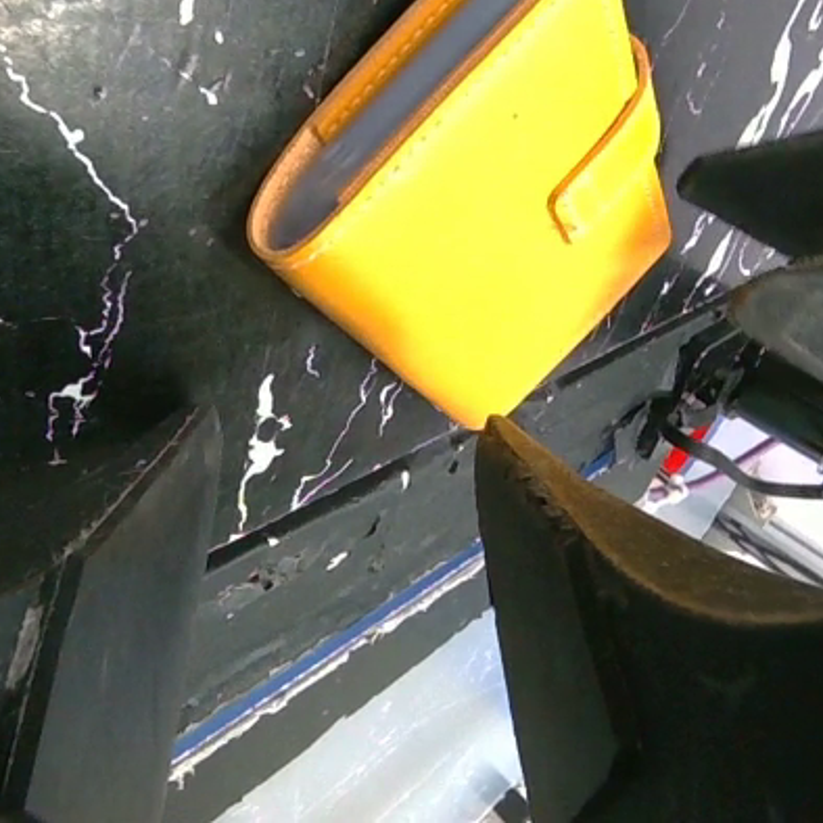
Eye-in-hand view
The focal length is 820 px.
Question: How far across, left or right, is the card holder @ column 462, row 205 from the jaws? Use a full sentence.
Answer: Seen from the wrist camera, the card holder is offset from the fingertips by 2.1 cm right.

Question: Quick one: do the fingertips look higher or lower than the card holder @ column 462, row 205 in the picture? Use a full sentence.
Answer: In the picture, the fingertips appear lower than the card holder @ column 462, row 205.

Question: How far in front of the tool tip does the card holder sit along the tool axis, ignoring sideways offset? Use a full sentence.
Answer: Ignoring sideways offset, the card holder is ahead of the fingertips along the gripper's pointing direction by 2.5 cm.

